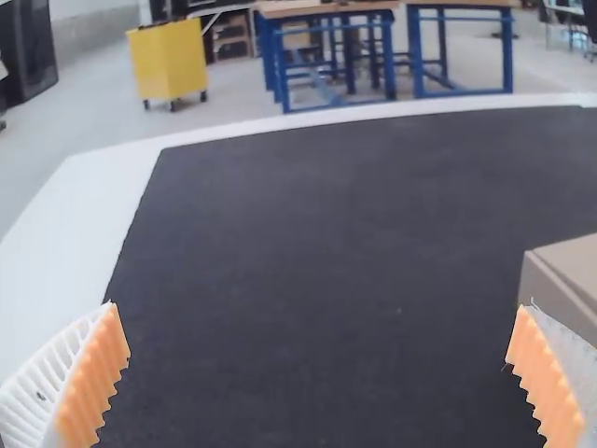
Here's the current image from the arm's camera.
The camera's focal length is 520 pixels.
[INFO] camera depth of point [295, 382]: 37.6 cm
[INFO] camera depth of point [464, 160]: 75.6 cm
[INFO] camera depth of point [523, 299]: 34.5 cm
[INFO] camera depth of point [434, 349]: 39.5 cm
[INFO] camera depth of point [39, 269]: 56.8 cm
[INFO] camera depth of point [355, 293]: 47.6 cm
